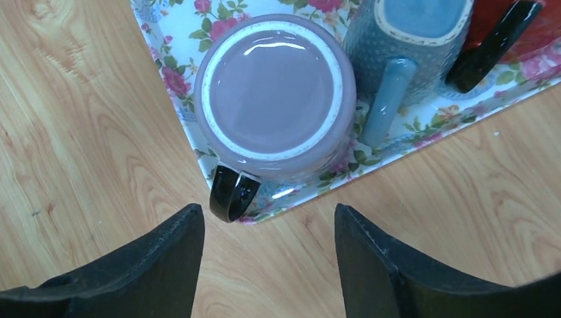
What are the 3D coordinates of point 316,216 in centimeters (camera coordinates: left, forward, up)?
(-2.5, 26.0, -4.1)

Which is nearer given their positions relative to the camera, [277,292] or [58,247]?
[277,292]

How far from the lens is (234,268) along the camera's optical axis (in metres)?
0.264

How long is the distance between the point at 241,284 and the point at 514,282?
0.183 m

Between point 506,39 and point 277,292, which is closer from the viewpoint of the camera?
point 506,39

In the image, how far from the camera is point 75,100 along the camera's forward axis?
29.4 cm

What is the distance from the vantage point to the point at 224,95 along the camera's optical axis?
18.2 cm

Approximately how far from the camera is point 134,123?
0.934ft

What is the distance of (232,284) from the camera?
10.35 inches

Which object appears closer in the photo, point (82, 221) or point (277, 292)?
point (277, 292)

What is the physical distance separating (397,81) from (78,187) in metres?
0.250

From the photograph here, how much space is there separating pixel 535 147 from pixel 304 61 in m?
0.175

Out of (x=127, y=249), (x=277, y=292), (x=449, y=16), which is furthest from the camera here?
(x=277, y=292)

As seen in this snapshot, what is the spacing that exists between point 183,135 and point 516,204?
23.7cm

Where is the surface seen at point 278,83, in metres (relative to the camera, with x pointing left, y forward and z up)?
(0.001, 0.180, 0.037)

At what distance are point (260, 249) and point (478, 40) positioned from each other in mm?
190

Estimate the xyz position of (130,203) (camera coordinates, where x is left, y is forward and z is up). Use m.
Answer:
(0.117, 0.279, -0.034)

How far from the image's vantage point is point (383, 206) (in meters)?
0.254

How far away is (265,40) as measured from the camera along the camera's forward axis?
0.597ft

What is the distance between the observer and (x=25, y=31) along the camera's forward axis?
30.6 cm

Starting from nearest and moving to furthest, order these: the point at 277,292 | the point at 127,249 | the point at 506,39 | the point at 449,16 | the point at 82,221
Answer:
the point at 127,249
the point at 449,16
the point at 506,39
the point at 277,292
the point at 82,221

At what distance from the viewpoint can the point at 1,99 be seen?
0.996 feet

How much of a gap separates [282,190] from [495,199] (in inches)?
5.62
